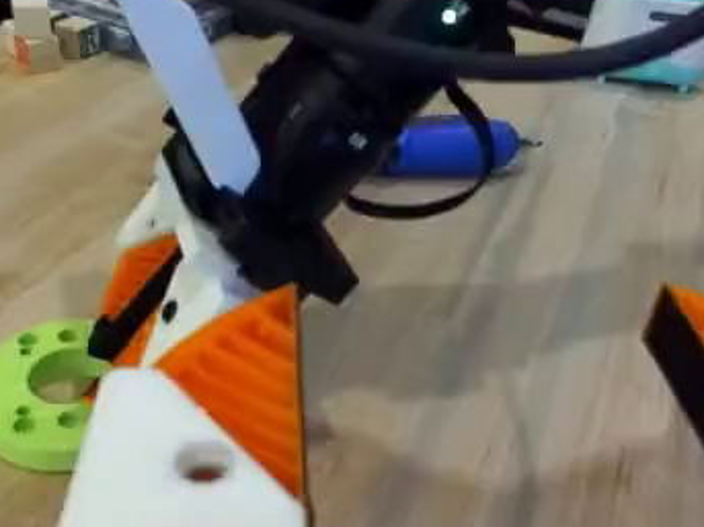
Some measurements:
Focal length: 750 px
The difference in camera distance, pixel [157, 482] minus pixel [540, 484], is -239 millimetres.
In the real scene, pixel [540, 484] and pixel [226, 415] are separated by 257 millimetres, point to point.
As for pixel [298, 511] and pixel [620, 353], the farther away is pixel [620, 353].
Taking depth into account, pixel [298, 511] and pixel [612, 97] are 737 millimetres apart.
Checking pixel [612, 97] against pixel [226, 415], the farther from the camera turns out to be pixel [612, 97].
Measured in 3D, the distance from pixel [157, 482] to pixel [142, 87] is 596 millimetres.
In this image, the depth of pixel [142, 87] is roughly 664 millimetres.
